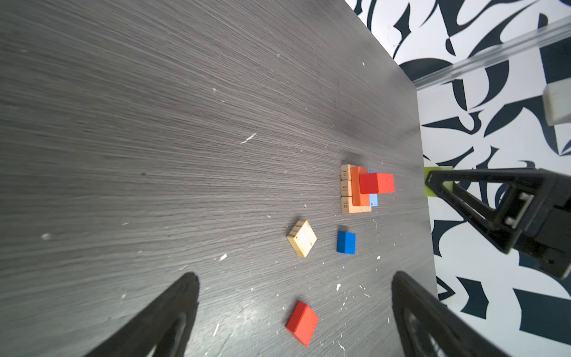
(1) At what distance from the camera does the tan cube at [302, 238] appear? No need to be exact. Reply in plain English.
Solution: From where the picture was taken, the tan cube at [302, 238] is about 10 inches away.
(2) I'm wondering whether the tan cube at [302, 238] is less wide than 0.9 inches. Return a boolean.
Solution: false
